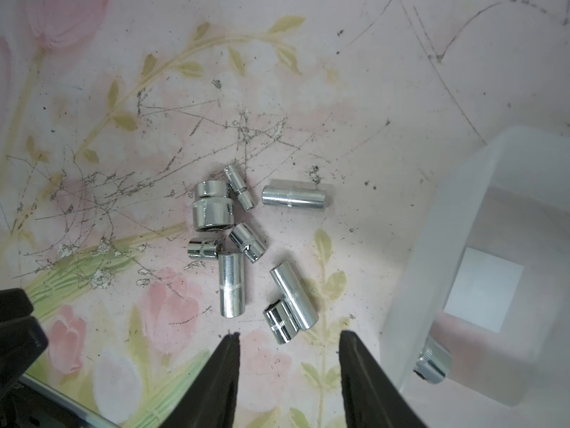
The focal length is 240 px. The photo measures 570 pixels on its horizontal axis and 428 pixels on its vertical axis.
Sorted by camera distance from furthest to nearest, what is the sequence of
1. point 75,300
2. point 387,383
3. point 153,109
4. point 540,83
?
point 75,300, point 153,109, point 540,83, point 387,383

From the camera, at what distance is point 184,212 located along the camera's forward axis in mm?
214

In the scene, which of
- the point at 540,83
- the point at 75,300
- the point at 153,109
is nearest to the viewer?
the point at 540,83

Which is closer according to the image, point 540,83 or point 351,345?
point 351,345

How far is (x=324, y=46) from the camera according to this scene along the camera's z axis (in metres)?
0.180

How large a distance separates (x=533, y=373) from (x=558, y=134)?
5.70 inches

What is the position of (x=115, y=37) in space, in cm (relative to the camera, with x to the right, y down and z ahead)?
(-15.9, -15.4, 22.2)

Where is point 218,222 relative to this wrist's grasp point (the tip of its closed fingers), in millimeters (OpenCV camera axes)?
(-49, -43, 78)

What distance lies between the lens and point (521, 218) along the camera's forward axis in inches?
6.12

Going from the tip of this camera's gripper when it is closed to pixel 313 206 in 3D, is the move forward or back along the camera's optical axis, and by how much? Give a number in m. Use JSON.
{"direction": "forward", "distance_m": 0.084}

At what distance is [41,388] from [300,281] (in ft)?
1.005

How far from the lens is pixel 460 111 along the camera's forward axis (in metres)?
0.161

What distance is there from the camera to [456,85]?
0.161 metres

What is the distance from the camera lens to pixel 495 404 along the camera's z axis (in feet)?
0.536

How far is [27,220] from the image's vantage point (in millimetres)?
257

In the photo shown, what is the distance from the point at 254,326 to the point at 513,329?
184 millimetres

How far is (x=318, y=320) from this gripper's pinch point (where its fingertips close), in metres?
0.090

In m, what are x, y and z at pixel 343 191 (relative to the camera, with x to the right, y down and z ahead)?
(0.045, -0.016, 0.182)

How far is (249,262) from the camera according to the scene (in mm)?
202

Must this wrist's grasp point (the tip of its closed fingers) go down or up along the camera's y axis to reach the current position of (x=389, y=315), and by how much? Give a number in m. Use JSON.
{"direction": "down", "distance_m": 0.019}

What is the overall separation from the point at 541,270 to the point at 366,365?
0.161 meters

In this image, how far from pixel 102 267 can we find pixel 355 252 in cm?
23.9

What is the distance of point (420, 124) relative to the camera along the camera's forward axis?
0.549ft

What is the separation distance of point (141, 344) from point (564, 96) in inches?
14.66

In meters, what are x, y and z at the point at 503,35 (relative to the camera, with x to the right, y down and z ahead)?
(0.144, -0.109, 0.154)

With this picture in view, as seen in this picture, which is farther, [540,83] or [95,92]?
[95,92]

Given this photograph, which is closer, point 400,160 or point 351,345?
point 351,345
